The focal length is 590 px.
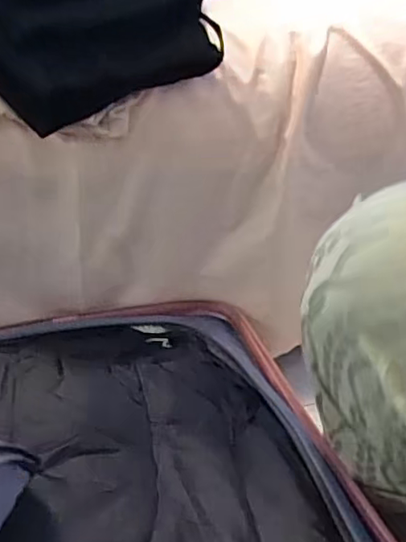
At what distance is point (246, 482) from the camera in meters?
0.523

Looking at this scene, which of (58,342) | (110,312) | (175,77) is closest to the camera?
(175,77)

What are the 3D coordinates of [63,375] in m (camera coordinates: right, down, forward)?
(-0.135, 0.102, 0.566)

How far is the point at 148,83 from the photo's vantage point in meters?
0.539

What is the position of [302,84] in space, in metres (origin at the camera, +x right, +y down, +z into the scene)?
(0.102, -0.193, 0.622)

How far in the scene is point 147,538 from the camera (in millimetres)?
473

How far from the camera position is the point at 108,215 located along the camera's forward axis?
0.619 metres

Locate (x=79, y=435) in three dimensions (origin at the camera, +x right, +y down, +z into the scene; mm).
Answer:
(-113, 149, 528)

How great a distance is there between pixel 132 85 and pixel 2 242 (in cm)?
20.7

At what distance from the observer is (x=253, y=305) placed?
2.391 ft

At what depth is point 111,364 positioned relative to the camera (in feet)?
1.971

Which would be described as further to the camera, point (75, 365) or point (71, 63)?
point (75, 365)

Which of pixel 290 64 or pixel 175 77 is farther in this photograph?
pixel 290 64

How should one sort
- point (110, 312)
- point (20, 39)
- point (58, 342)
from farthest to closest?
point (110, 312) > point (58, 342) > point (20, 39)

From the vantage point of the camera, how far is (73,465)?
506mm

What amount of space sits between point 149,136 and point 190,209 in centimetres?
10.3

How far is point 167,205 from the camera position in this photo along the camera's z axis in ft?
2.076

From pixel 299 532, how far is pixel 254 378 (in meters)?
0.178

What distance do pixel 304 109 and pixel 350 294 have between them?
33.4 centimetres

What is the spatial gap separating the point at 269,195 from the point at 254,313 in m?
0.158

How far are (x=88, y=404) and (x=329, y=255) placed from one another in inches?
11.60

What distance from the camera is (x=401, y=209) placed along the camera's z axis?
35.2 cm
